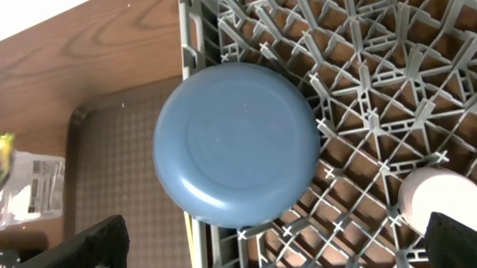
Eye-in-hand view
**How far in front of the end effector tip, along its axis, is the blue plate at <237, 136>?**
20.5 centimeters

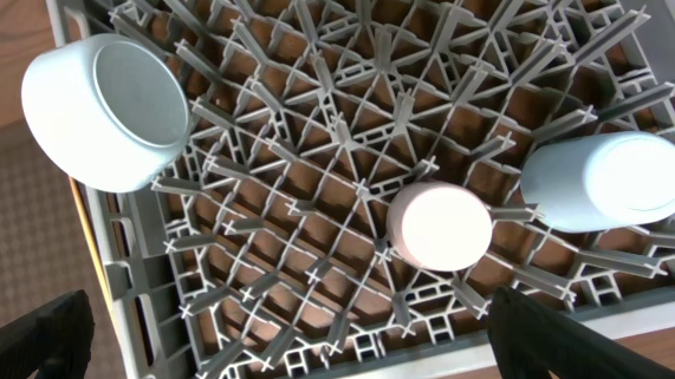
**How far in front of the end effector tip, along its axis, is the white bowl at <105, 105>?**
16.7 centimeters

